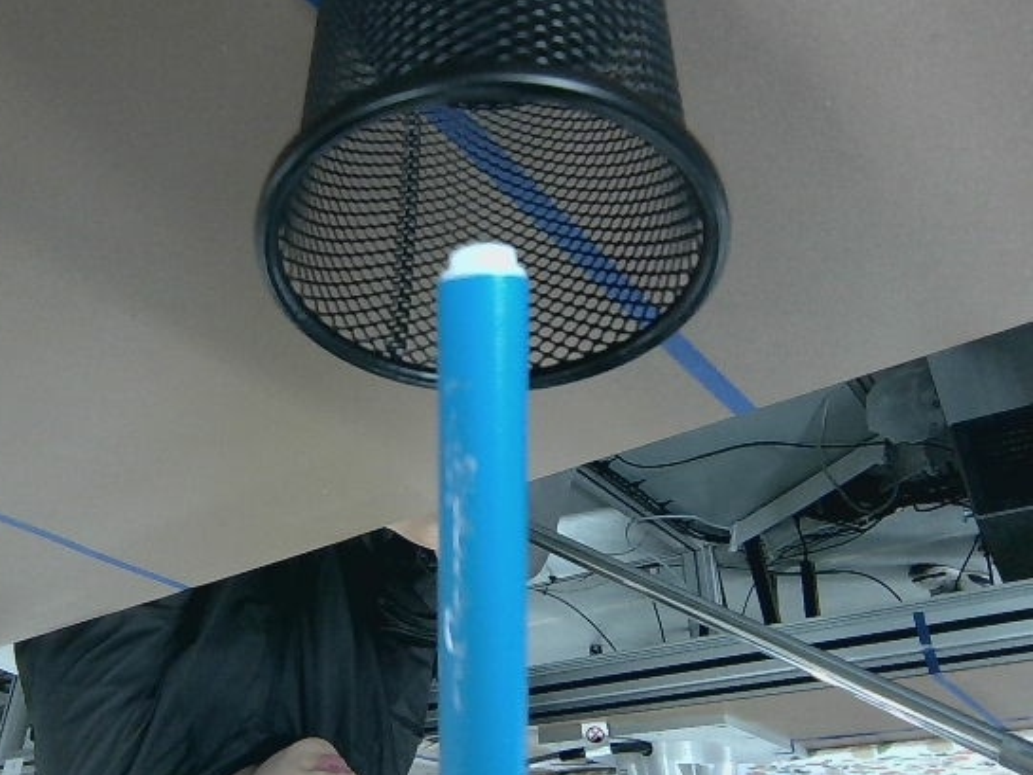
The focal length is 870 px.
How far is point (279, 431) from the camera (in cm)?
42.7
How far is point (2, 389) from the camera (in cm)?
40.5
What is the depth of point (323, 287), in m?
0.20
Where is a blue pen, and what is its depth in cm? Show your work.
Position in the image: (482, 573)
Edges: (438, 558), (525, 558)
Apparent span = 525 - 438 = 87 px
Physical span ≈ 1.3 cm
Distance = focal length × physical span / apparent span = 870 × 1.3 / 87 = 13.0 cm
